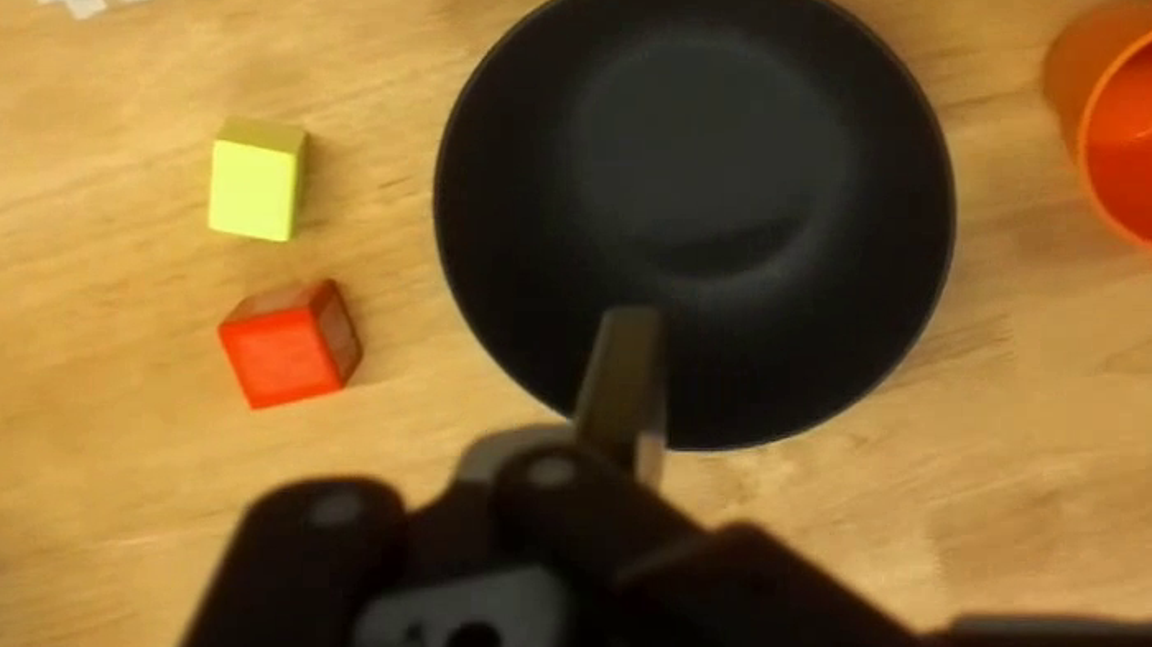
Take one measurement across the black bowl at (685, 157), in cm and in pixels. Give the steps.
Real span ~ 17.2 cm
Opposite edges: (446, 123), (945, 284)
Span in the image = sqrt((945 - 446)**2 + (284 - 123)**2) = 524 px
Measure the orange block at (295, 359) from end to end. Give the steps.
Real span ~ 4.2 cm
Opposite edges: (273, 291), (309, 399)
Span in the image = sqrt((309 - 273)**2 + (399 - 291)**2) = 114 px
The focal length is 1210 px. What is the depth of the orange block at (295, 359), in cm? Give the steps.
Distance from the camera = focal length * real span / span in the image = 1210 * 4.2 / 114 = 44.6 cm
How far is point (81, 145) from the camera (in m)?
0.45
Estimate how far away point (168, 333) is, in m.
0.47
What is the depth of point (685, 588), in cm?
9.1
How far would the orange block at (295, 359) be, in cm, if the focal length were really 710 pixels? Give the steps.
Distance from the camera = focal length * real span / span in the image = 710 * 4.2 / 114 = 26.2 cm
